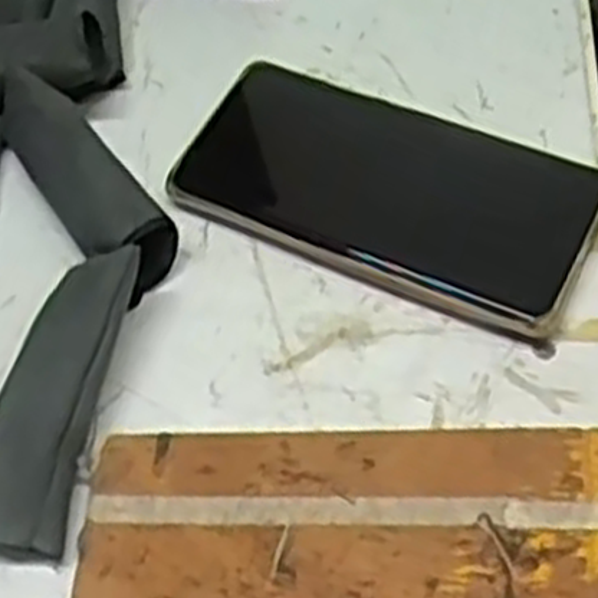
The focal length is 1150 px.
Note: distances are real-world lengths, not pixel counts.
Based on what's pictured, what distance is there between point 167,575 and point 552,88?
9.58 inches

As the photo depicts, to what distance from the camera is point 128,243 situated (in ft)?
1.349

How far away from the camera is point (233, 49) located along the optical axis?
0.493 meters

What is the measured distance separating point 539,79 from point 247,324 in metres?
0.161

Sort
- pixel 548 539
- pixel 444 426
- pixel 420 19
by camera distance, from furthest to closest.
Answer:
pixel 420 19 > pixel 444 426 > pixel 548 539

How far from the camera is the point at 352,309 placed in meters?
0.421

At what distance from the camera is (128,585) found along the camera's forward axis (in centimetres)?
36.8

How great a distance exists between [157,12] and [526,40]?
0.545ft

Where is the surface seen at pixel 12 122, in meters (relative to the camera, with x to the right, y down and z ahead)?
(-0.114, -0.071, 0.465)

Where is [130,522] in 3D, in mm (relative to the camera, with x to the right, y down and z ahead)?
(-53, 71, 379)

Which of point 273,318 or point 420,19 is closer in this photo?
point 273,318

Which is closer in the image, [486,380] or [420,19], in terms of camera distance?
[486,380]

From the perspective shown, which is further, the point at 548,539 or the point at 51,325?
the point at 51,325

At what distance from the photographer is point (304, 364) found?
0.413m

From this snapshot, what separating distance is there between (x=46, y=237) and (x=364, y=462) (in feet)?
0.536

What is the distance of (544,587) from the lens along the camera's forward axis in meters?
0.350

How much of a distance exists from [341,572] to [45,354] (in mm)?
126

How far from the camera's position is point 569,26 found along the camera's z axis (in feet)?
1.569

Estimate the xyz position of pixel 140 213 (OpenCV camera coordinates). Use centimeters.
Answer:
(-5.8, -3.2, 42.4)

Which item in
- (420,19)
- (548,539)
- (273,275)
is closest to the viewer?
(548,539)

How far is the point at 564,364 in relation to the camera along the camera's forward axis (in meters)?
0.399

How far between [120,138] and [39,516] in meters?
0.167

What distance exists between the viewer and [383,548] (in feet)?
1.188
